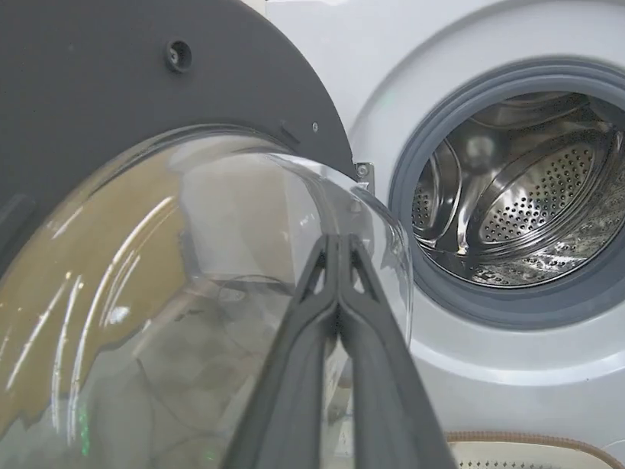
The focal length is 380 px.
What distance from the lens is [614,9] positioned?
314mm

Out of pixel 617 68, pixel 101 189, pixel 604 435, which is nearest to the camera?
pixel 101 189

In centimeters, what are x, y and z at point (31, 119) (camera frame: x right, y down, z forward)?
(-10.3, -4.2, 14.2)

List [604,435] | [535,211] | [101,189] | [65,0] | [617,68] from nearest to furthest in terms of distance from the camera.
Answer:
[65,0], [101,189], [617,68], [604,435], [535,211]

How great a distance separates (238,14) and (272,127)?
0.235 feet

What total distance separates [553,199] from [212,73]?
2.508ft

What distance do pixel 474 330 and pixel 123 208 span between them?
1.547 feet

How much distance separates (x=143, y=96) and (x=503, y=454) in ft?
2.072

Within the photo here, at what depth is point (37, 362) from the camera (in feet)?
0.521

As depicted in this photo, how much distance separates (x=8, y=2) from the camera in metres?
0.128

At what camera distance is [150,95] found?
0.590 ft

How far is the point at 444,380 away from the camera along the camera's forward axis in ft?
1.744

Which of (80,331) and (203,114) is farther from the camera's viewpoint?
(203,114)

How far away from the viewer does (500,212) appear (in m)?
0.784

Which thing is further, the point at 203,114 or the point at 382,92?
the point at 382,92

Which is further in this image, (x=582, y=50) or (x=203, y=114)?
(x=582, y=50)

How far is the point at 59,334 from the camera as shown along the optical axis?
0.164 metres

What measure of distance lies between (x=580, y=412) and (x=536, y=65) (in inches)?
18.68

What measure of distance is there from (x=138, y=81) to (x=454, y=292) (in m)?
0.442

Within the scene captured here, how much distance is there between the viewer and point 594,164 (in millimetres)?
665

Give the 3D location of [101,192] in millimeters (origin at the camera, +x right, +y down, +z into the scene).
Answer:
(-96, -19, 178)

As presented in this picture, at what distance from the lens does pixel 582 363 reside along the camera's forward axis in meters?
0.477

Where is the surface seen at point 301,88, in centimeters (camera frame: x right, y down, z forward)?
(-0.8, -11.2, 28.5)
